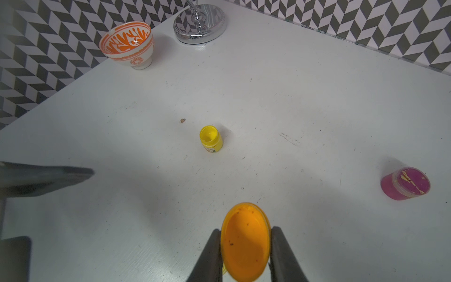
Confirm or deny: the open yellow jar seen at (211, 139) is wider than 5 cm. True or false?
False.
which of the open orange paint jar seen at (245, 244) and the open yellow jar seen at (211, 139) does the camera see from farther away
The open yellow jar.
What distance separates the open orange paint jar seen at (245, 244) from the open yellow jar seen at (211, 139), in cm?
Roughly 19.4 cm.
